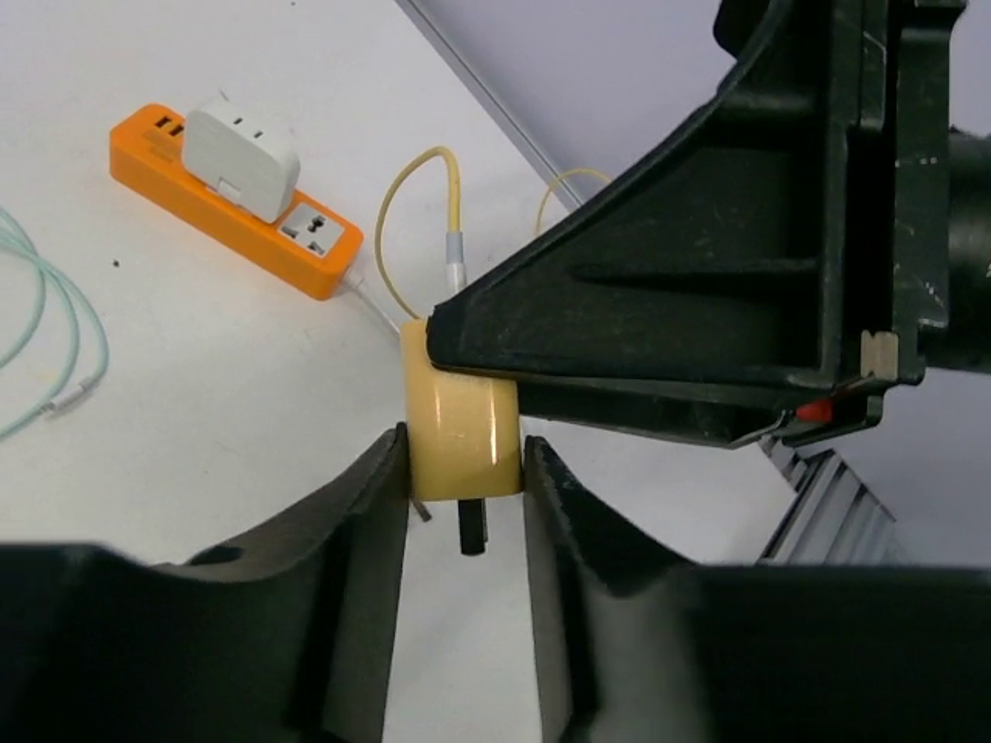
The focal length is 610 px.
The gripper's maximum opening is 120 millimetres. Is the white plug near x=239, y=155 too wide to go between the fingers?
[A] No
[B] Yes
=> A
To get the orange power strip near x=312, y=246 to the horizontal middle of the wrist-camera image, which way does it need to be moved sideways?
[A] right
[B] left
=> A
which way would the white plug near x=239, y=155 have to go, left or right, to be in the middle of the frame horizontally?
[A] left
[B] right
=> B
